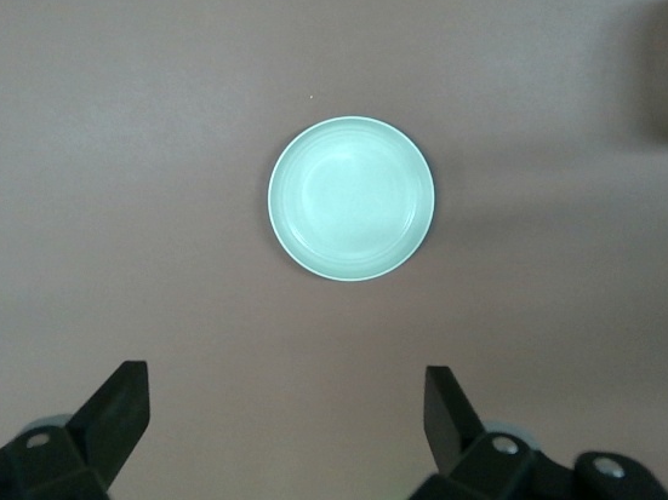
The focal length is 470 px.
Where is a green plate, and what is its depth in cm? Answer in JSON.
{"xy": [352, 185], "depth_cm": 53.9}
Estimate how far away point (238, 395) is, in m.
0.583
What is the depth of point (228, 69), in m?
0.524
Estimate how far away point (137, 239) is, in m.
0.557
